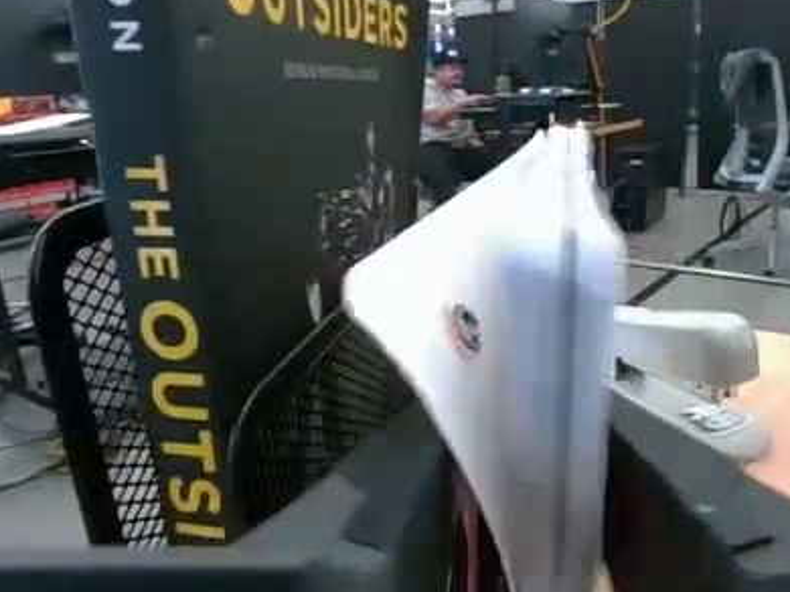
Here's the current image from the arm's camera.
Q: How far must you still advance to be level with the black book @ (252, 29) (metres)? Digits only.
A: 0.018
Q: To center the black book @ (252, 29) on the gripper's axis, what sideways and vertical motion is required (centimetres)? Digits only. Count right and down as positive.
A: (-4.4, -6.0)
